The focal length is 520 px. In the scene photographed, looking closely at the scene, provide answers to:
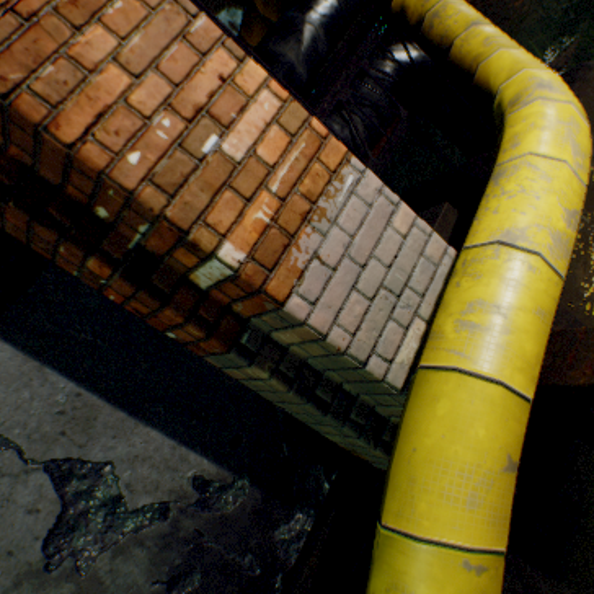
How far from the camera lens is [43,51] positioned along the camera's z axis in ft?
5.06

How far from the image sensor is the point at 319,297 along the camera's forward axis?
181 cm

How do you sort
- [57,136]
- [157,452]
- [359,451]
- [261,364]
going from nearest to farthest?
[57,136]
[261,364]
[157,452]
[359,451]

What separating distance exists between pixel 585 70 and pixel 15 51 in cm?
356

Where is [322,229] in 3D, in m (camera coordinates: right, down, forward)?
(0.10, -0.24, 1.85)

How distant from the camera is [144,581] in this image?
209cm

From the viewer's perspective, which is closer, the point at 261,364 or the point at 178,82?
the point at 178,82

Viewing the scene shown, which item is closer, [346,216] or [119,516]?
[346,216]

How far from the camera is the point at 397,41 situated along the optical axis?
546cm

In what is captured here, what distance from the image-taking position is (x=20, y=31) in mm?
1526

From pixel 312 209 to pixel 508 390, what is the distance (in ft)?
2.94

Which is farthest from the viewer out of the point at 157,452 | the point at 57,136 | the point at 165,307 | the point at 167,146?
the point at 157,452

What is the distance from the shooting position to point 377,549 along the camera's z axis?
1570mm

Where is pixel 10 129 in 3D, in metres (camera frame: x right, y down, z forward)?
(-0.81, -0.48, 1.62)

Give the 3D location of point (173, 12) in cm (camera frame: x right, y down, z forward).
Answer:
(-38, -89, 173)

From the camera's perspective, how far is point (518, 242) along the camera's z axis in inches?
70.3

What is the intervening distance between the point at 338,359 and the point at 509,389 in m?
0.62

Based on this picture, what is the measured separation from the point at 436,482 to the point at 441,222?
5.59 ft

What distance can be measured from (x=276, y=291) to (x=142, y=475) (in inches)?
39.1

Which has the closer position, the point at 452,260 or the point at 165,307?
the point at 165,307

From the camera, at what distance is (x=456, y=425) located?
154 centimetres

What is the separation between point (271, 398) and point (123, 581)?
88 centimetres

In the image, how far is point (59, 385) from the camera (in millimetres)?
2059
